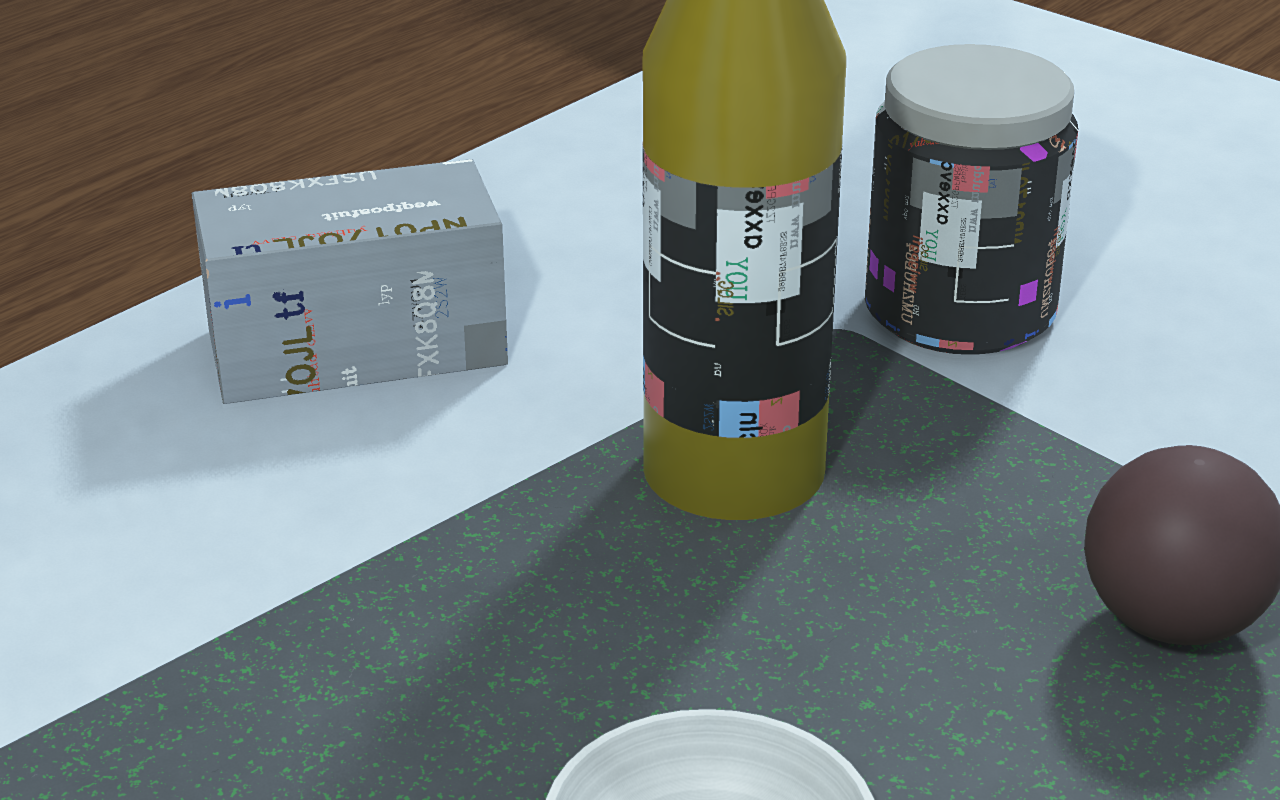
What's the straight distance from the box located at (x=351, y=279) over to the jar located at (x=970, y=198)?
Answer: 269 millimetres
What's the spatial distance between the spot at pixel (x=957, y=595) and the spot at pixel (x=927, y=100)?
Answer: 228 millimetres
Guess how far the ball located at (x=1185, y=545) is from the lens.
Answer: 773 millimetres
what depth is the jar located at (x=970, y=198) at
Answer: 945 millimetres
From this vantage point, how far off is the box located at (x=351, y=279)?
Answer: 943 millimetres
